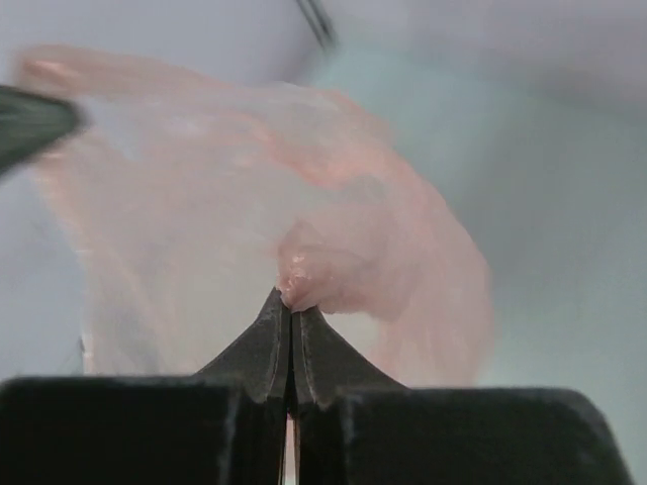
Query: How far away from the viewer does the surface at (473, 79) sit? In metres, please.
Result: 0.702 metres
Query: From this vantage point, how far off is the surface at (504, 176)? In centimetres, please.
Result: 64.4 centimetres
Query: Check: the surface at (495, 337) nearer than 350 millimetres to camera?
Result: no
